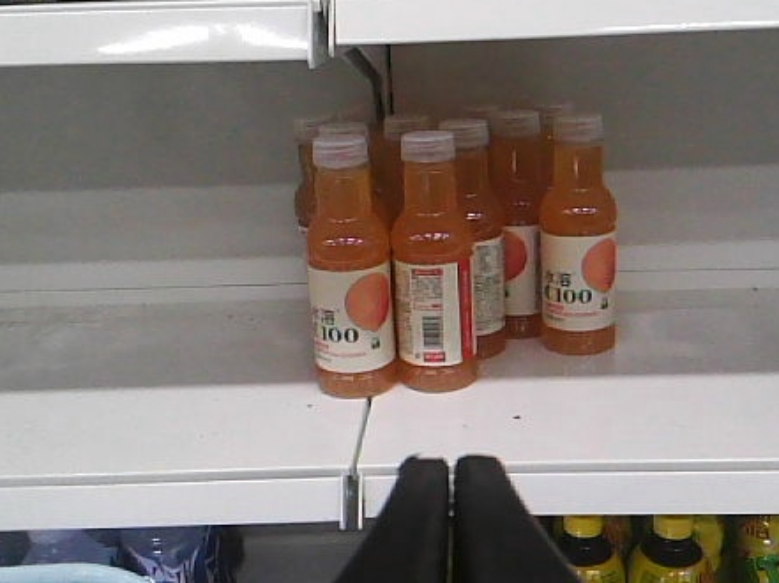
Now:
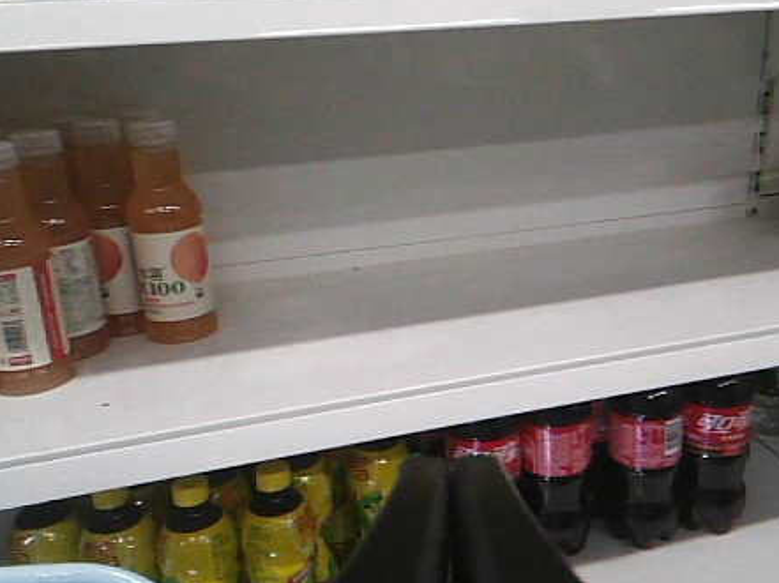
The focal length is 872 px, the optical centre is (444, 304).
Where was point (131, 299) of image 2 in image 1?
[529, 301]
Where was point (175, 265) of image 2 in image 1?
[586, 273]
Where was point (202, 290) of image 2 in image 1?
[607, 301]
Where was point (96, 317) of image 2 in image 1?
[498, 317]
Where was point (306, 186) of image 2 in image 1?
[714, 192]
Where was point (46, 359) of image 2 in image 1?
[457, 359]
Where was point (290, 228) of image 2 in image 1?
[689, 238]
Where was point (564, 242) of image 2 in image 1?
out of view
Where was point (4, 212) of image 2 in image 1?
[437, 205]
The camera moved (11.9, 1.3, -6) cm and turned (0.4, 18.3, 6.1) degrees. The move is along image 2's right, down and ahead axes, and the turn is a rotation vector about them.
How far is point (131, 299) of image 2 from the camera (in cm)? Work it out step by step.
In image 1: (529, 301)
Lens distortion: small
Corrected for the turn = (529, 301) rotated by (-0.4, -18.3, -6.1) degrees = (247, 313)
Parallax in x = 247 - 131 = 116 px
Pixels from centre = 247 - 444 = -197 px
Depth = (focal length * move right - pixels from centre * move ahead) / parallax = (872 * 11.9 - (-197) * (-6)) / 116 = (10376.8 - 1182) / 116 = 9194.8 / 116 = 79.3 cm
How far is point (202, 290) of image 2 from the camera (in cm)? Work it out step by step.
In image 1: (607, 301)
Lens distortion: small
Corrected for the turn = (607, 301) rotated by (-0.4, -18.3, -6.1) degrees = (326, 305)
Parallax in x = 326 - 202 = 124 px
Pixels from centre = 326 - 444 = -118 px
Depth = (focal length * move right - pixels from centre * move ahead) / parallax = (872 * 11.9 - (-118) * (-6)) / 124 = (10376.8 - 708) / 124 = 9668.8 / 124 = 78.0 cm
